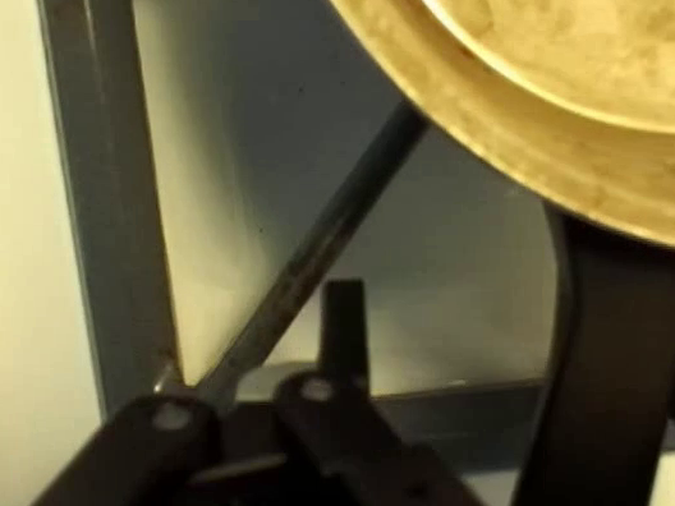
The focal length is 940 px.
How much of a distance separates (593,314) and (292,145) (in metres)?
0.100

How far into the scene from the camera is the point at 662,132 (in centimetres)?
16.8

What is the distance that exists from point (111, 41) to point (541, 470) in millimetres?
131

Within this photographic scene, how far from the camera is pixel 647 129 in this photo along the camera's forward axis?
0.168 metres

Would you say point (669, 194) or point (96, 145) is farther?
point (96, 145)

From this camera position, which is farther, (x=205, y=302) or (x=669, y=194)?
(x=205, y=302)

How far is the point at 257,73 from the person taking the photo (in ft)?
0.705

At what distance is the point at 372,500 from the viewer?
0.312 feet

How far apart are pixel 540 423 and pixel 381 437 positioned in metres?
0.039

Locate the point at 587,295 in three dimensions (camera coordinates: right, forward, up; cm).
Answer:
(3.7, 13.7, -0.6)

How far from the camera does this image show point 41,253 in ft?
0.706

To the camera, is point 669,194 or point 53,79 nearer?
point 669,194

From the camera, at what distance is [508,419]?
8.70 inches

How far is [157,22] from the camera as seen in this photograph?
211 millimetres

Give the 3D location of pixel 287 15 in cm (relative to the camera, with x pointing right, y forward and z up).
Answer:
(-1.2, 21.3, 5.4)

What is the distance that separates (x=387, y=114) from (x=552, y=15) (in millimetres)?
55

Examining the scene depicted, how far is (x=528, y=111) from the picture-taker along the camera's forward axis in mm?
154

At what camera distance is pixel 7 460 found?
222 mm

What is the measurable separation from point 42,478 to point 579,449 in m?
0.137

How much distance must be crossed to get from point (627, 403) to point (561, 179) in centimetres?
3.5

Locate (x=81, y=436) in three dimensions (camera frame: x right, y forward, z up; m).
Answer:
(-0.060, 0.223, -0.043)
